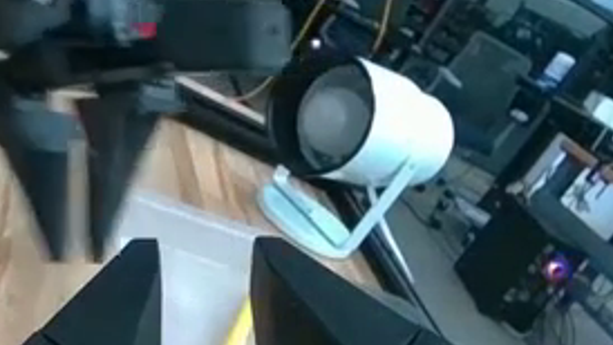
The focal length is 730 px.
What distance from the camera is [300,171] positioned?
2.117 ft

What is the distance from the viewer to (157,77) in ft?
0.966

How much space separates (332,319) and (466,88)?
15.230 feet

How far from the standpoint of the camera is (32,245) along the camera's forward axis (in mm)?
414

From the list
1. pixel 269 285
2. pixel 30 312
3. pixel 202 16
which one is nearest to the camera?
pixel 269 285

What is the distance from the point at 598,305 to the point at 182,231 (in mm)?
3505

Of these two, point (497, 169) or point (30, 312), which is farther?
point (497, 169)

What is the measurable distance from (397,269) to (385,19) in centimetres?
407.5

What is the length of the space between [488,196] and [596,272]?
1.006m

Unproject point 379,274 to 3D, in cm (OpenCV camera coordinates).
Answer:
(6.2, 9.3, 69.5)

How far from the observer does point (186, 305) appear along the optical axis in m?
0.455

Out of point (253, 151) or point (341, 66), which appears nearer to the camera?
point (341, 66)

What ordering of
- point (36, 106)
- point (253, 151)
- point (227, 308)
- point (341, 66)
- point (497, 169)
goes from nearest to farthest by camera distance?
point (36, 106)
point (227, 308)
point (341, 66)
point (253, 151)
point (497, 169)

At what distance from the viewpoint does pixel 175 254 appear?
49.2 cm

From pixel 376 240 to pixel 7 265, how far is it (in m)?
0.404

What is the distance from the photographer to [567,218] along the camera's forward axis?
3.676 meters

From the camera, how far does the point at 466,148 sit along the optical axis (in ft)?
15.158

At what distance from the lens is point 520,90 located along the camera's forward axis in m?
4.537

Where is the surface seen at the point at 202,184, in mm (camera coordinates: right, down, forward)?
(-95, 11, 651)

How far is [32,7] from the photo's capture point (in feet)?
0.802

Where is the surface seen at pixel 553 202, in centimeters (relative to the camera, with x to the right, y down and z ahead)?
(114.6, 14.1, 378.0)

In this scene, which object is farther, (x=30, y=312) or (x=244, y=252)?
(x=244, y=252)

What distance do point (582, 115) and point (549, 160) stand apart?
0.274m
